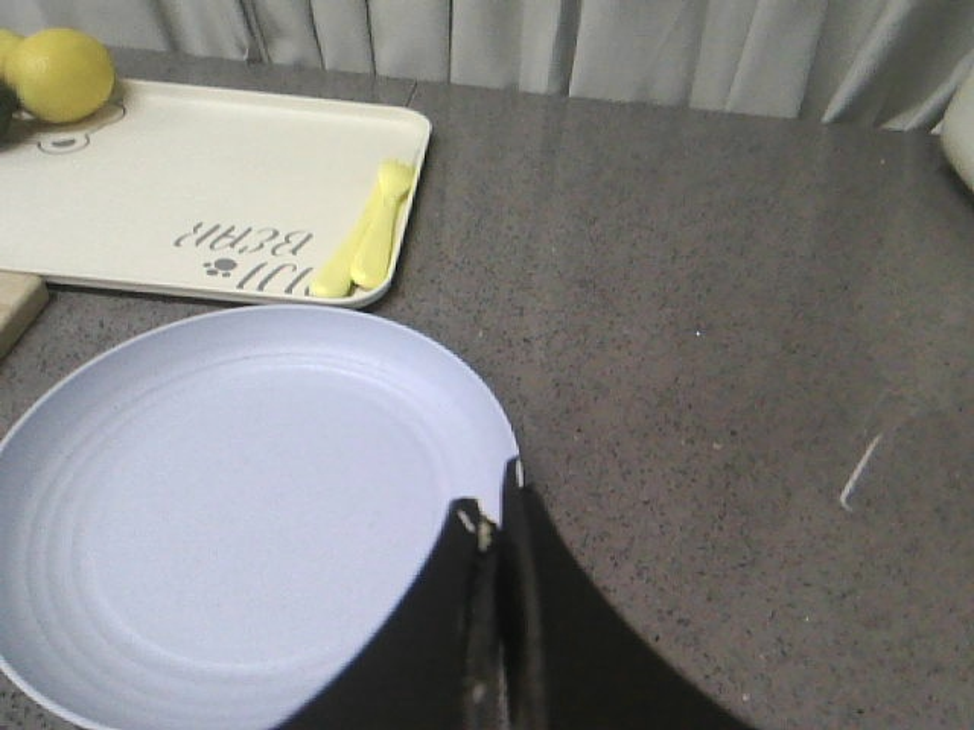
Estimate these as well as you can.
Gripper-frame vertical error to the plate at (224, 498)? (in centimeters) down by 11.6 cm
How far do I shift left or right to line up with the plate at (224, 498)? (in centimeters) left by 12.3 cm
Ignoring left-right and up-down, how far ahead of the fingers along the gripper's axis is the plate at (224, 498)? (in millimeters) around 202 mm
